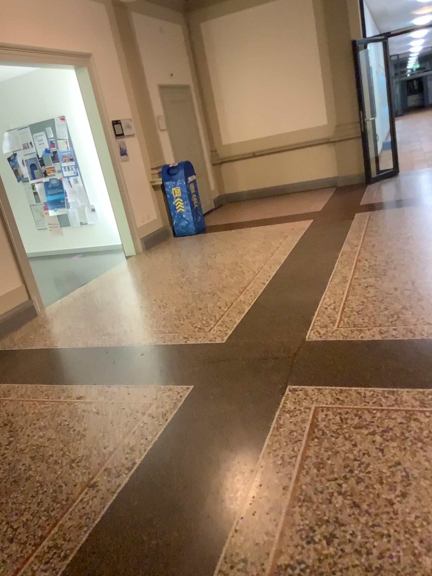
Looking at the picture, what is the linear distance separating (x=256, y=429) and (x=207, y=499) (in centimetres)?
47

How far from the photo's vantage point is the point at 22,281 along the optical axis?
4.74 m

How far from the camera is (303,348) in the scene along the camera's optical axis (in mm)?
2963

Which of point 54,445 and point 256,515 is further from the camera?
point 54,445

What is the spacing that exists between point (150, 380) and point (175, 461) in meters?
0.88

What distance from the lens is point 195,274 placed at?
195 inches

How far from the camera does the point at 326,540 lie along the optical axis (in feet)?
5.34

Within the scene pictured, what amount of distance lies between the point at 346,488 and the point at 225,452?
57 cm

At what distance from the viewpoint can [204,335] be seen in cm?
350

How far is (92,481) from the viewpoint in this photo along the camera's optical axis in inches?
85.7

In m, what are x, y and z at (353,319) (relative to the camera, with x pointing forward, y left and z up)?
(3.20, -0.93, -0.25)

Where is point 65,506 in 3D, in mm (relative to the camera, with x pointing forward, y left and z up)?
(2059, 647, -970)

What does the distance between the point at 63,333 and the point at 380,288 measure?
8.74 ft

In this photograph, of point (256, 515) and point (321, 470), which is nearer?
point (256, 515)

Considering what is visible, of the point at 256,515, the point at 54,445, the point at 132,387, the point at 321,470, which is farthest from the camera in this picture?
the point at 132,387

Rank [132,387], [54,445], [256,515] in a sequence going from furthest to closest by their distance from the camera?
[132,387], [54,445], [256,515]

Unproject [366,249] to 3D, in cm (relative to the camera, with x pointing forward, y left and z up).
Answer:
(462, -147, 31)

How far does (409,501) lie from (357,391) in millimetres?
725

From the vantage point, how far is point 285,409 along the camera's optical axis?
7.79 ft

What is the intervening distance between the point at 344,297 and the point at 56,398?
85.1 inches

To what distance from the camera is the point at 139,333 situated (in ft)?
12.5

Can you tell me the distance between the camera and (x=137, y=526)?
185 cm
